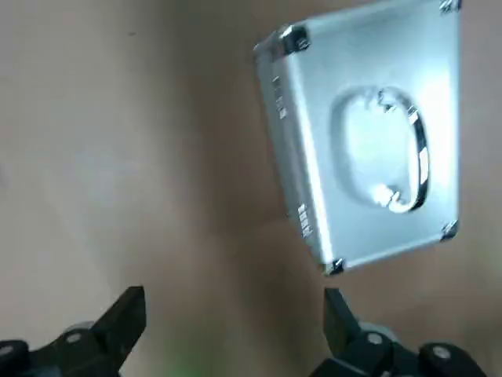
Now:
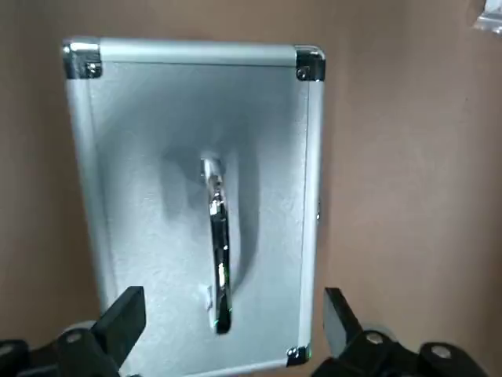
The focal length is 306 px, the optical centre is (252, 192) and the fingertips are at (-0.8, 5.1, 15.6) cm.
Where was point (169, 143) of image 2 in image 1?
[354, 83]
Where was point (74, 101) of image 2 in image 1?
[289, 70]
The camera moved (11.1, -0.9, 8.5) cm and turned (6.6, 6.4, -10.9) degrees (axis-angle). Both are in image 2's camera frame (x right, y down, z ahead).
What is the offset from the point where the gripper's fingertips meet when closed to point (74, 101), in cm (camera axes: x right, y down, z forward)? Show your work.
Same point in image 1: (289, 70)
Lens distortion: small
Without the rotation = (289, 70) rotated by (-6.6, -6.4, 10.9) degrees = (272, 116)
Parallax in x = 272 - 74 = 198 px
Pixels from centre = 272 - 252 = 20 px
Depth = (focal length * move right - pixels from centre * move ahead) / parallax = (306 * 11.1 - 20 * 8.5) / 198 = (3396.6 - 170) / 198 = 3226.6 / 198 = 16.3 cm
Right of the camera = (x - centre x) * depth / focal length = (74 - 252) * 16.3 / 306 = -9.5 cm
Down from the camera = (y - centre y) * depth / focal length = (101 - 192) * 16.3 / 306 = -4.8 cm
Offset = (right, down, depth) - fingertips = (-9.5, -4.8, 16.3) - (-0.8, 5.1, 15.6) = (-8.7, -9.9, 0.7) cm
Between the fingers? no
